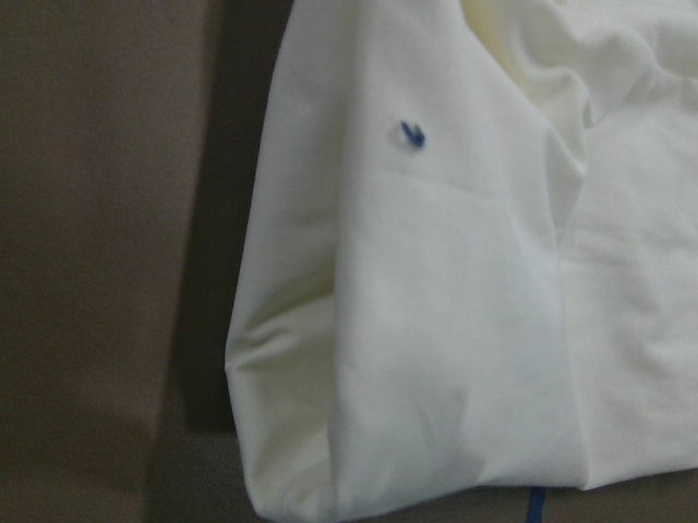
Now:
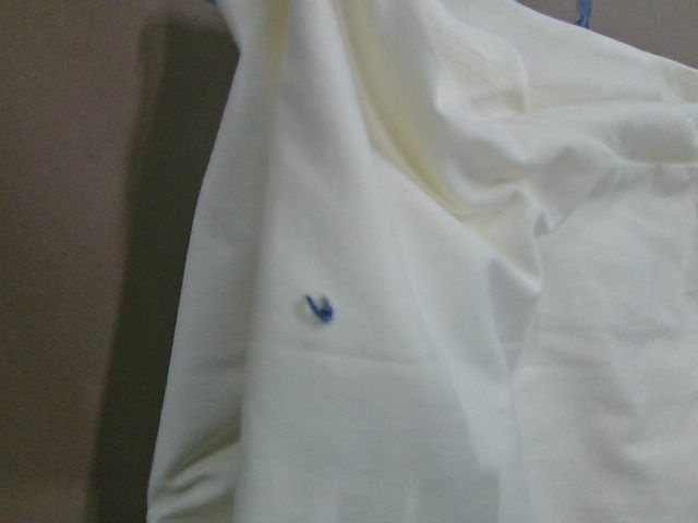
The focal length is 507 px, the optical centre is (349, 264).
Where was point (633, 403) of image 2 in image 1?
[657, 305]
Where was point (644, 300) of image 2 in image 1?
[670, 208]
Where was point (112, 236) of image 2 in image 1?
[192, 99]
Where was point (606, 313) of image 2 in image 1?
[636, 217]
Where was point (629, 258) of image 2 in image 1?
[658, 167]
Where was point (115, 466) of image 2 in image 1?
[195, 317]
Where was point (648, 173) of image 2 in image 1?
[678, 85]
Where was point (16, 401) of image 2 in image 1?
[107, 247]
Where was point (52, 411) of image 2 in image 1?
[139, 259]
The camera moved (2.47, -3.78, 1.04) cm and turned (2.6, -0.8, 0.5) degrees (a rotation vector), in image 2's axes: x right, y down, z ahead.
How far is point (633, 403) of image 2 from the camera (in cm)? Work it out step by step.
In image 1: (657, 305)
Lens distortion: small
Corrected for the turn = (657, 305) rotated by (-2.6, 0.8, -0.5) degrees = (669, 326)
Disparity in y = 326 - 403 = -77 px
Pixels from centre = 326 - 264 = 62 px
Depth = (focal length * move down - pixels from centre * move ahead) / disparity = (507 * (-3.78) - 62 * 1.04) / (-77) = (-1916.46 - 64.48) / (-77) = -1980.94 / (-77) = 25.7 cm
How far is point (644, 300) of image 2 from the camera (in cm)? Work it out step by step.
In image 1: (670, 208)
Lens distortion: small
Corrected for the turn = (670, 208) rotated by (-2.6, 0.8, -0.5) degrees = (678, 228)
Disparity in y = 228 - 300 = -72 px
Pixels from centre = 228 - 264 = -36 px
Depth = (focal length * move down - pixels from centre * move ahead) / disparity = (507 * (-3.78) - (-36) * 1.04) / (-72) = (-1916.46 - (-37.44)) / (-72) = -1879.02 / (-72) = 26.1 cm
